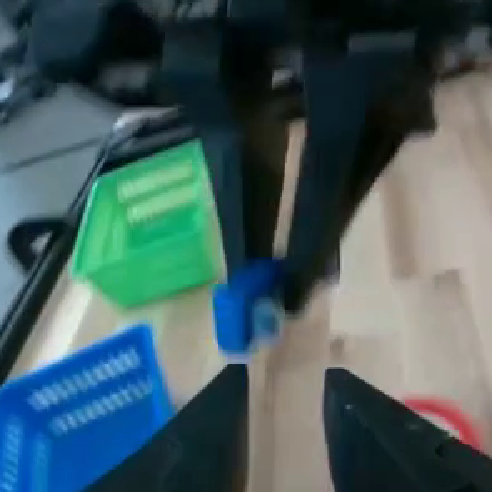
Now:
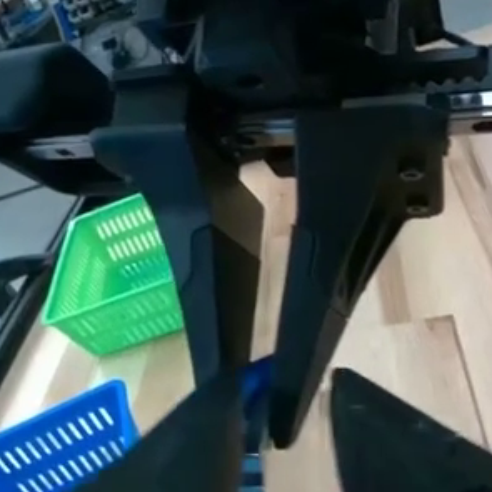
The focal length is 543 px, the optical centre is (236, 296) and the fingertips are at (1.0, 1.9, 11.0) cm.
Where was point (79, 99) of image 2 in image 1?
[135, 40]
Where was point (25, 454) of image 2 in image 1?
[62, 389]
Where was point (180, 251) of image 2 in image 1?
[217, 168]
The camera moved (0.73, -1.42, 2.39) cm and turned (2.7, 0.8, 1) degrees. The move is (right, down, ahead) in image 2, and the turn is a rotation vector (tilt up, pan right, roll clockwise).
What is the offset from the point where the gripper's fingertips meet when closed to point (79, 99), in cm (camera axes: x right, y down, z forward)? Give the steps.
In image 1: (135, 40)
Lens distortion: small
Corrected for the turn = (135, 40) rotated by (-2.7, -0.8, -1) degrees = (125, 72)
Parallax in x = 125 - 79 = 46 px
Pixels from centre = 125 - 236 = -111 px
Depth = (focal length * move right - pixels from centre * move ahead) / parallax = (543 * 0.73 - (-111) * 2.39) / 46 = (396.39 - (-265.29)) / 46 = 661.68 / 46 = 14.4 cm
Right of the camera = (x - centre x) * depth / focal length = (79 - 236) * 14.4 / 543 = -4.2 cm
Down from the camera = (y - centre y) * depth / focal length = (99 - 296) * 14.4 / 543 = -5.2 cm
Offset = (right, down, depth) - fingertips = (-4.2, -5.2, 14.4) - (1.0, 1.9, 11.0) = (-5.2, -7.1, 3.4) cm
Is that point where the fingertips would close? no
